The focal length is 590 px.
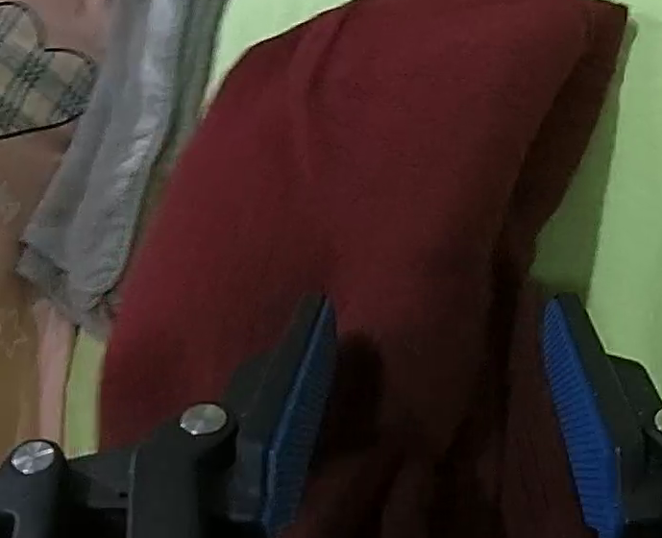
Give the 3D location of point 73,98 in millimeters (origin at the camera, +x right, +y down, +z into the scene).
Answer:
(-374, -222, 758)

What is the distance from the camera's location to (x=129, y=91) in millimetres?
695

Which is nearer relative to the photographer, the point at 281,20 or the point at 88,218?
the point at 281,20

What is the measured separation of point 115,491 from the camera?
0.08 m

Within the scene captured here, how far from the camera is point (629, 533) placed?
66 mm

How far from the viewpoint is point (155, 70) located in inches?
24.17

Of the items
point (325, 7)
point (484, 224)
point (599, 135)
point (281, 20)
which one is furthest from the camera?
point (281, 20)

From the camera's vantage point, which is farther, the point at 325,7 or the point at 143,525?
the point at 325,7

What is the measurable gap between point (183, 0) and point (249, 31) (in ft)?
0.40

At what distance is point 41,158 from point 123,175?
0.22 m

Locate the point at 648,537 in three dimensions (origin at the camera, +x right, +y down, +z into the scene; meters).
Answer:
(0.040, 0.039, 0.066)

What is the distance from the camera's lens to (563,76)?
0.596 ft

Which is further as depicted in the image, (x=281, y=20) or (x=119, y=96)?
(x=119, y=96)

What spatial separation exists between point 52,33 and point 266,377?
0.81m

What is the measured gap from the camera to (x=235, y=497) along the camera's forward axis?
0.252ft

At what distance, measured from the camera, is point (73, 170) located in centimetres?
74.3

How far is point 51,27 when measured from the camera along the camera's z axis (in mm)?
719

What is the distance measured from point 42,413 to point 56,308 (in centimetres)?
14.1

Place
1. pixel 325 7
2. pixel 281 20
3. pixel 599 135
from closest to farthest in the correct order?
pixel 599 135 < pixel 325 7 < pixel 281 20

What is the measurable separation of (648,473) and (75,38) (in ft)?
2.85

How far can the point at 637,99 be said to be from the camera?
0.19m

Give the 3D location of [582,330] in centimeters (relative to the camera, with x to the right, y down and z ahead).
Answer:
(4.6, 1.3, 10.1)

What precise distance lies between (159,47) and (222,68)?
98 millimetres
